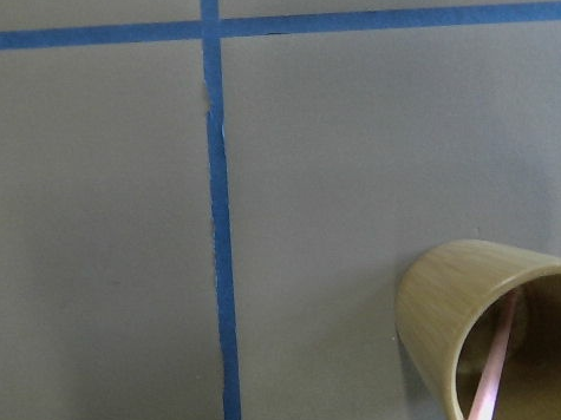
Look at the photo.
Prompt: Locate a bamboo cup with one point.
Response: (437, 309)

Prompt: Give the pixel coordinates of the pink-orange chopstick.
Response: (487, 398)

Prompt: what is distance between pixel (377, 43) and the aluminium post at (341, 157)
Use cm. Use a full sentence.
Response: I don't see any aluminium post in this image.

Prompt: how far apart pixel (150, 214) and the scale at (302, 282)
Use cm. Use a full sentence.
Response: I don't see a scale.

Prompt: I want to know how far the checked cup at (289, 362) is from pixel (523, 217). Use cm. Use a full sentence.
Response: I don't see any checked cup in this image.

